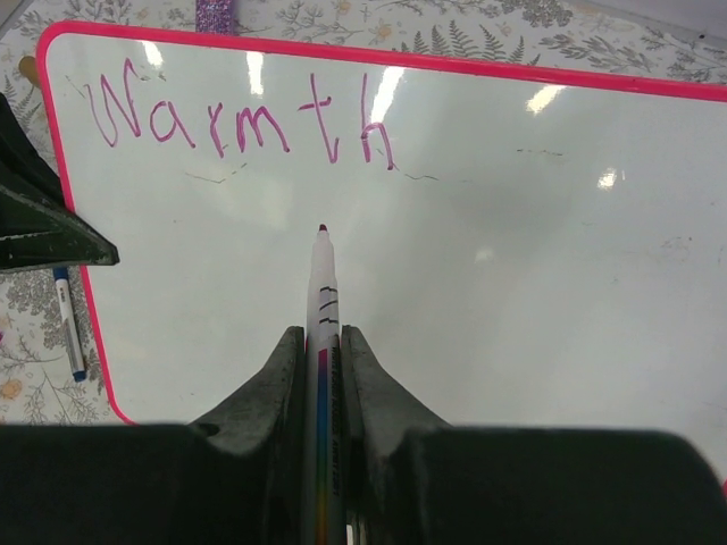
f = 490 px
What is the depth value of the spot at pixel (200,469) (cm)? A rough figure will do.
~4 centimeters
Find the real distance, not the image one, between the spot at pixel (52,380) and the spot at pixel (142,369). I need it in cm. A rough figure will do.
~14 centimeters
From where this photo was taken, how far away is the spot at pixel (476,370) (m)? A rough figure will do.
~0.30 meters
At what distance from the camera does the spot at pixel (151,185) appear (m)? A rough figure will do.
~0.28 meters
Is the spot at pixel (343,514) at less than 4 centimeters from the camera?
no
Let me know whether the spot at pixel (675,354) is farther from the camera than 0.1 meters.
yes
